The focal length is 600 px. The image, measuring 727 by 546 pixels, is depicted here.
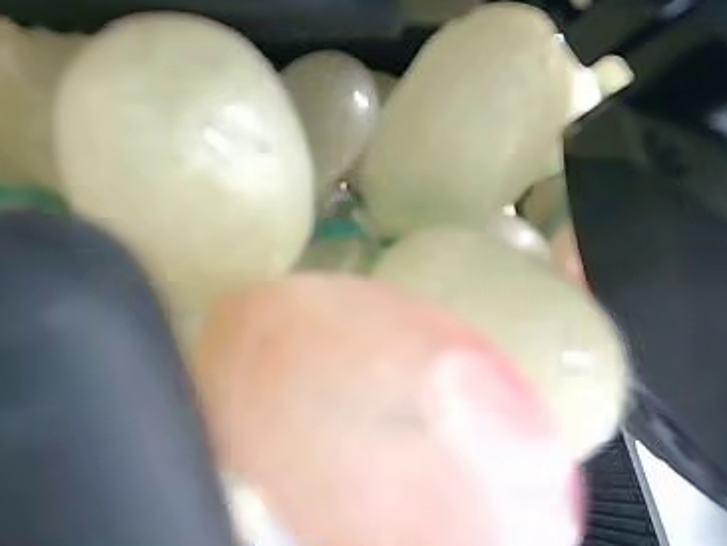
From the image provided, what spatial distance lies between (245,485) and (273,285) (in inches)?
0.89

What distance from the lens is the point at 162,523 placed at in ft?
0.133

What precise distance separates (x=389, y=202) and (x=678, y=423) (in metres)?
0.048

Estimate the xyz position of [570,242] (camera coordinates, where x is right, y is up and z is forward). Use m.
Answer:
(0.029, 0.004, 0.088)

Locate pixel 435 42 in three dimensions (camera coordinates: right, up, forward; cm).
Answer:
(0.8, 2.7, 7.0)

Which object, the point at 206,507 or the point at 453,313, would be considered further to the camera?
the point at 453,313

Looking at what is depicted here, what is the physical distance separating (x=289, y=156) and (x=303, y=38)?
0.012 m

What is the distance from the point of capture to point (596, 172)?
0.074 metres

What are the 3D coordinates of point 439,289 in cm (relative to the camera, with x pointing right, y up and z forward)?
(1.0, -0.2, 7.8)

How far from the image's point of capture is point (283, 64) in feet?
0.232

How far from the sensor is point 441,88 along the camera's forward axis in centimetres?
7.1

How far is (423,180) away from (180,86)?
32 mm

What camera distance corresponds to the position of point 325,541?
0.212 feet

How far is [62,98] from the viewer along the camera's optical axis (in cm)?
5.3

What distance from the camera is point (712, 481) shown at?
0.276 ft

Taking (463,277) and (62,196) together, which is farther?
(463,277)

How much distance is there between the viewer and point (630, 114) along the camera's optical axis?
0.220ft

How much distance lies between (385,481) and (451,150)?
3.9 cm

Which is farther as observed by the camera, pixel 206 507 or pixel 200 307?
pixel 200 307

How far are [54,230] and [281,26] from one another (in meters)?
0.031

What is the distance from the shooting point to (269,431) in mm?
65
